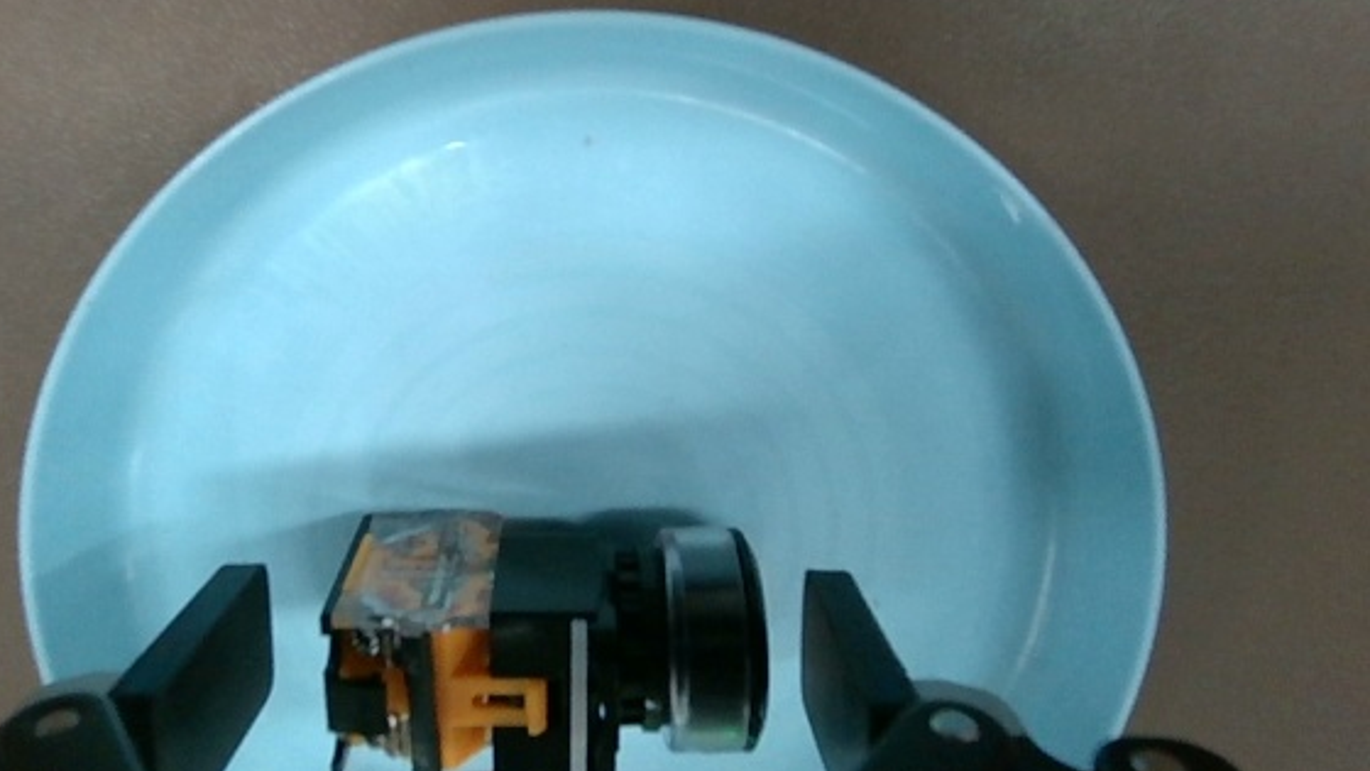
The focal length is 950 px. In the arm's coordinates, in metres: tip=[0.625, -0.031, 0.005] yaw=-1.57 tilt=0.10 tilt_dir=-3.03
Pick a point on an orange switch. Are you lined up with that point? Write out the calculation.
Orange switch: pixel (539, 642)
Where the gripper would land: (535, 626)
Offset right in the picture ≈ 0.002 m
Offset up in the picture ≈ 0.011 m
Picture right, in the arm's axes = (cos(yaw), sin(yaw)) = (cos(-1.57), sin(-1.57)) = (0.001, -1.000)
Picture up, in the arm's axes = (-sin(yaw), cos(yaw)) = (1.000, 0.001)
Move = offset right × picture right + offset up × picture up = 0.002 × (0.001, -1.000) + 0.011 × (1.000, 0.001) = (0.011, -0.002) m
Goal = tip + move = (0.625, -0.031) + (0.011, -0.002) = (0.636, -0.033) m
Length of the move = √(0.011² + (-0.002)²) = 0.011 m
Lined up (within 0.02 m)? 0.011 < 0.02, so yes
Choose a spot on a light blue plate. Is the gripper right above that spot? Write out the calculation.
Light blue plate: pixel (590, 282)
Where the gripper would land: (535, 626)
Offset right in the picture ≈ 0.011 m
Offset up in the picture ≈ 0.059 m
Picture right, in the arm's axes = (cos(yaw), sin(yaw)) = (cos(-1.57), sin(-1.57)) = (0.001, -1.000)
Picture up, in the arm's axes = (-sin(yaw), cos(yaw)) = (1.000, 0.001)
Move = offset right × picture right + offset up × picture up = 0.011 × (0.001, -1.000) + 0.059 × (1.000, 0.001) = (0.059, -0.011) m
Goal = tip + move = (0.625, -0.031) + (0.059, -0.011) = (0.684, -0.042) m
Length of the move = √(0.059² + (-0.011)²) = 0.060 m
Lined up (within 0.02 m)? 0.060 ≥ 0.02, so no
